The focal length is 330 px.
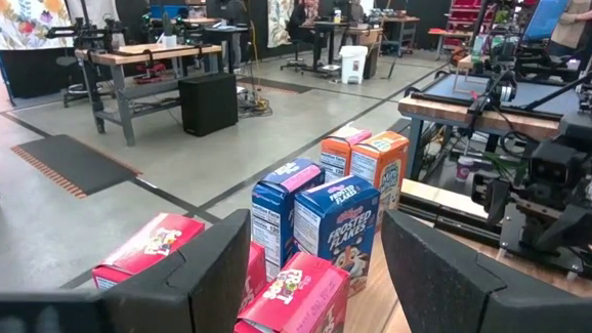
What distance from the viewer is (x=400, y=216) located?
9.8cm

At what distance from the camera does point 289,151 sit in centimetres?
322.9

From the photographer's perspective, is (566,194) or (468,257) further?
(566,194)

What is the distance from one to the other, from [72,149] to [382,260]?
141.70 inches

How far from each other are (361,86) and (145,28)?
11.237 feet

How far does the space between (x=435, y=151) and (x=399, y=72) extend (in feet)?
14.265

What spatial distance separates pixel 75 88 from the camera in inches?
181.72

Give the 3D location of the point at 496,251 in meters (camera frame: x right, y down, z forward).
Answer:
(0.392, 0.167, 0.650)

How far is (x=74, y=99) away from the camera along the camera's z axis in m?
4.643

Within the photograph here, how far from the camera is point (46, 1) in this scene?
12.731ft

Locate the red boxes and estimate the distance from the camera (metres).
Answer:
[294,303], 0.185 metres

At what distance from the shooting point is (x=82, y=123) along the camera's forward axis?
383.6 cm

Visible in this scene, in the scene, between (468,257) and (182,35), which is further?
(182,35)

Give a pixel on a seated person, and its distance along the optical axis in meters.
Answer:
(304, 10), 5.895 meters

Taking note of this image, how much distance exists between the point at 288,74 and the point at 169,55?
333.2 cm

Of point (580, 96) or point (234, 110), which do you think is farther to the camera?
point (234, 110)

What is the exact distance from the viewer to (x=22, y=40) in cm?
388.7

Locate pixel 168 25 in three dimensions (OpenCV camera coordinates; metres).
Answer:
(-1.341, -1.483, 3.446)

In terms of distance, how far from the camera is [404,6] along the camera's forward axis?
6583 mm
